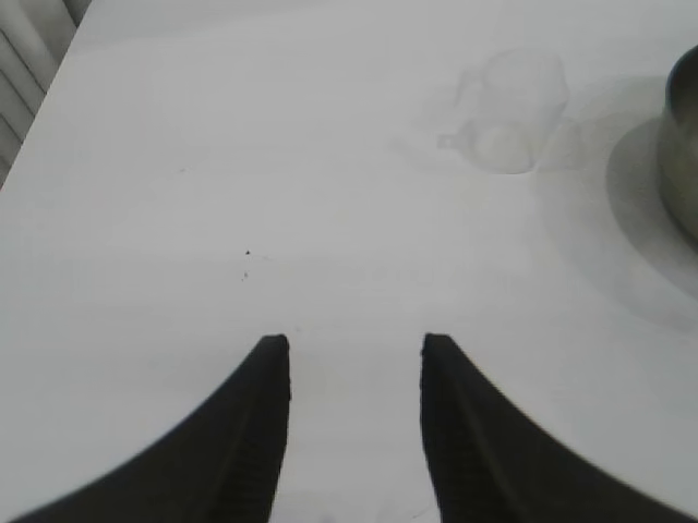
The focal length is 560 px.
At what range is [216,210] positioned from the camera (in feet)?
1.512

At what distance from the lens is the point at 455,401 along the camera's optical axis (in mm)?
93

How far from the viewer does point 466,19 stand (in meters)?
0.581

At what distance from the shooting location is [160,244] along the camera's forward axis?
445 millimetres

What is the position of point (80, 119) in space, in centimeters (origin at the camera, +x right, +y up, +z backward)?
(-25.5, 11.8, -52.4)

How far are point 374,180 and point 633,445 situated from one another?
0.875 ft

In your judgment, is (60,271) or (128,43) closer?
(60,271)

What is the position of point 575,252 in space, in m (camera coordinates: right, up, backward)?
(0.167, -0.004, -0.433)

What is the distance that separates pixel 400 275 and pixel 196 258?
15.8 cm

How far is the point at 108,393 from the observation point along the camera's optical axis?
38.6 cm

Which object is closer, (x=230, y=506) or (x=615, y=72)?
(x=230, y=506)

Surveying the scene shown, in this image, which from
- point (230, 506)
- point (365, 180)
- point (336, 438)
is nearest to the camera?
point (230, 506)

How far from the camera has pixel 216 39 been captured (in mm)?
577

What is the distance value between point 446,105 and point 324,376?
0.894ft

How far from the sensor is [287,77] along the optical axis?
543mm

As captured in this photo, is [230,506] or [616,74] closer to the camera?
[230,506]

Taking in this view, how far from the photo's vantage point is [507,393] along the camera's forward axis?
38.0cm

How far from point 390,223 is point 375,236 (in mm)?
17

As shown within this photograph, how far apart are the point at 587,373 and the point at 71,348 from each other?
14.18 inches

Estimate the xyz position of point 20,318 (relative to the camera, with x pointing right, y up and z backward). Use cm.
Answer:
(-24.6, -5.3, -41.6)

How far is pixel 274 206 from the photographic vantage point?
1.514 ft

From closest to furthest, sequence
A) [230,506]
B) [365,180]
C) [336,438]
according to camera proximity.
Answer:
[230,506] → [336,438] → [365,180]

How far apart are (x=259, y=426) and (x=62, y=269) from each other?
40.5 centimetres
